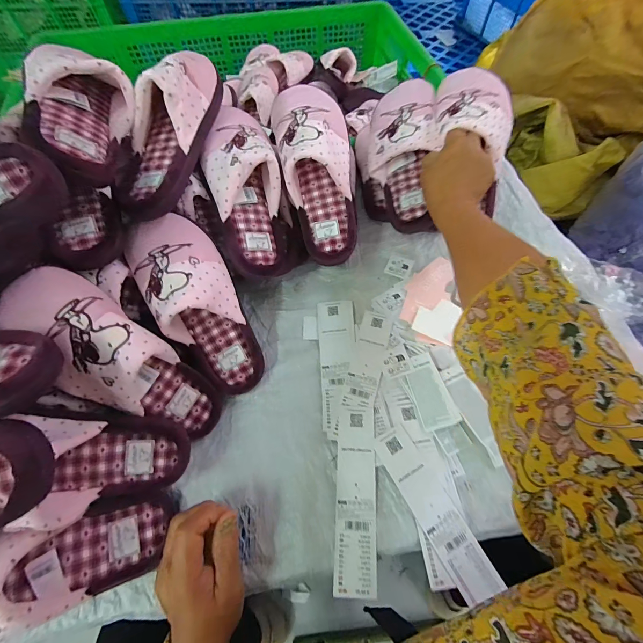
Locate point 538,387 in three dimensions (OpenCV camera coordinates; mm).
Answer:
(145, 44, 215)

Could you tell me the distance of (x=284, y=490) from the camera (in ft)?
1.200

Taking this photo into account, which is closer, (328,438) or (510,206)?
(328,438)

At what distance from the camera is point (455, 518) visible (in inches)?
13.75

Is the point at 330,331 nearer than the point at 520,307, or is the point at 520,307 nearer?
the point at 520,307

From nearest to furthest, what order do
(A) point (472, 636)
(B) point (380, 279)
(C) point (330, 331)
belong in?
(A) point (472, 636) → (C) point (330, 331) → (B) point (380, 279)

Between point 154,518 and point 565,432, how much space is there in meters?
0.380

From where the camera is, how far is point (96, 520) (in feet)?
1.057

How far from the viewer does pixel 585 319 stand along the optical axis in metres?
0.231

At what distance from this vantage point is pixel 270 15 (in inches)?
36.95

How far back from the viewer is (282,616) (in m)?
0.689

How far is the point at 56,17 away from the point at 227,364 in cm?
165.3

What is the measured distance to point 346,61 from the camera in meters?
0.863

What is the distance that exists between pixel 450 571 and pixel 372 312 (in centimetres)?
31.5

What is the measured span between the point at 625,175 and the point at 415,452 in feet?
2.826

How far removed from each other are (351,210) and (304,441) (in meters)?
0.309

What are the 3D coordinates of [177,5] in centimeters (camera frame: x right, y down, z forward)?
(-53.4, -117.6, 119.4)

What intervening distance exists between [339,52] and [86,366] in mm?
969

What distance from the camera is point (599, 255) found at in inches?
31.00

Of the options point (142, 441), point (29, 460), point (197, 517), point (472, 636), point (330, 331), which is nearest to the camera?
point (472, 636)

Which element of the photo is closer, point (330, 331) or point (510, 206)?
point (330, 331)

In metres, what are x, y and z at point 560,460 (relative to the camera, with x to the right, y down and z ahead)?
(0.135, 0.078, 0.181)

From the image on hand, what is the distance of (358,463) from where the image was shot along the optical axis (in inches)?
14.75
